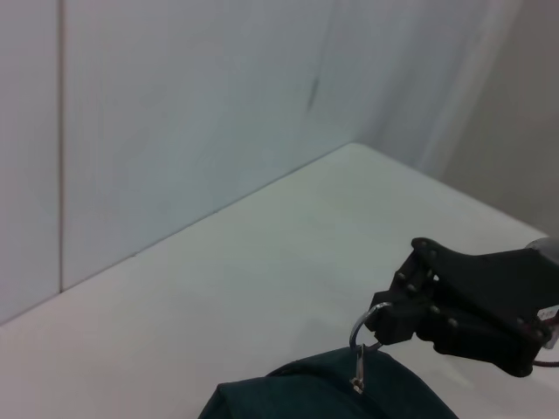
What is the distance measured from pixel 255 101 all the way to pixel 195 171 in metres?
0.107

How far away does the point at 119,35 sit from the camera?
0.399 m

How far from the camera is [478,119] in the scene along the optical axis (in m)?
1.755

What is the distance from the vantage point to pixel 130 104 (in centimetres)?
44.6

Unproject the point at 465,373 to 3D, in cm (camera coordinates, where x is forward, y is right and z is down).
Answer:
(53.4, 19.1, 16.0)

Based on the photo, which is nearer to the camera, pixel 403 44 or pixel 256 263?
pixel 256 263

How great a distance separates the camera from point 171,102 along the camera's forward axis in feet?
1.593

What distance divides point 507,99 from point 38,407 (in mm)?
1650

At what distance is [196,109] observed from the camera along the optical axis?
519 millimetres

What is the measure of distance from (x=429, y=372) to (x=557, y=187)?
56.19 inches

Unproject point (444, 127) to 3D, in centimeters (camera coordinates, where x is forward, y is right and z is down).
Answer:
(148.2, 47.1, -23.4)

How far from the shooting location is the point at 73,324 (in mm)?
474

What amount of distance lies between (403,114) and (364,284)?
1.920 feet

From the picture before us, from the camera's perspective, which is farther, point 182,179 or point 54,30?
point 182,179

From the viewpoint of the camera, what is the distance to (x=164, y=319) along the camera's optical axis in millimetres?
502

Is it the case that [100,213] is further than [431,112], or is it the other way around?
[431,112]

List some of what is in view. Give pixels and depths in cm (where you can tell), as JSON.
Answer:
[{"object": "wall", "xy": [175, 113], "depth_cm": 49.8}, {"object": "bag", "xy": [332, 393]}]

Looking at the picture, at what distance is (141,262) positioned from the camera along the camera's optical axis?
0.557m
